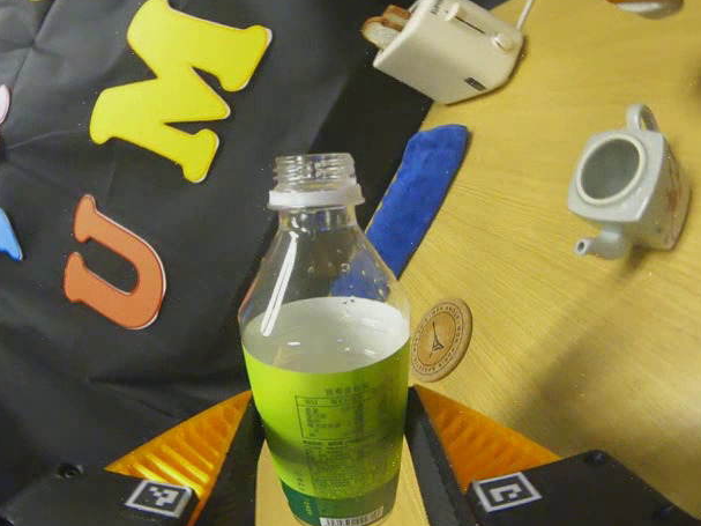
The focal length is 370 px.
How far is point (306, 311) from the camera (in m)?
0.100
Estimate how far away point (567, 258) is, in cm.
20.8
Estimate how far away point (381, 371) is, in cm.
10.0
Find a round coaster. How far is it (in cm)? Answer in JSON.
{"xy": [444, 333], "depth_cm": 30.0}
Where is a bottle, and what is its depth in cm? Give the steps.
Location: (325, 306)
Edge pixels: (243, 343), (408, 343)
Size in the image = 408 - 243 = 165 px
Actual size ≈ 4.9 cm
Depth = focal length · actual size / size in the image = 370 · 4.9 / 165 = 11.0 cm
